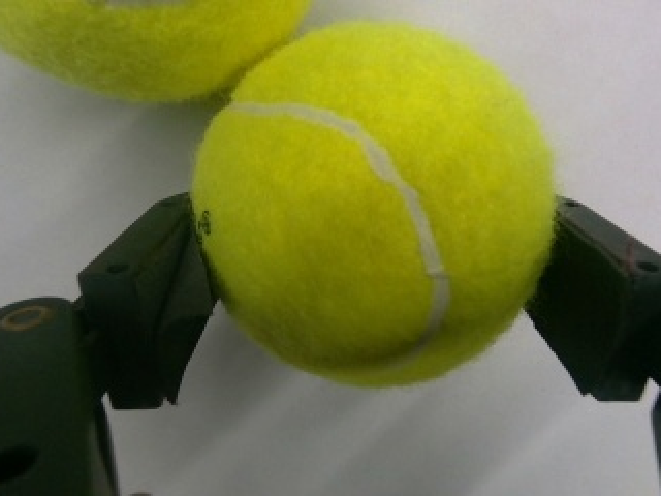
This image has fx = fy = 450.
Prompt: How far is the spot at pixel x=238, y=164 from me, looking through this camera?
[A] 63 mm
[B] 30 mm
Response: A

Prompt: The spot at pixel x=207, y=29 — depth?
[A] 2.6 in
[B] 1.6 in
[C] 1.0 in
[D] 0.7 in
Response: A

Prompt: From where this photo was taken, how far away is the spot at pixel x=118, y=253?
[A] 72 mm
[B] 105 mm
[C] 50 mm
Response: A

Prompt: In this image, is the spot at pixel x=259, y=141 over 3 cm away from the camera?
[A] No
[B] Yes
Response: B

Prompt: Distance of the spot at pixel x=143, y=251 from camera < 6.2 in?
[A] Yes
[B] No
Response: A

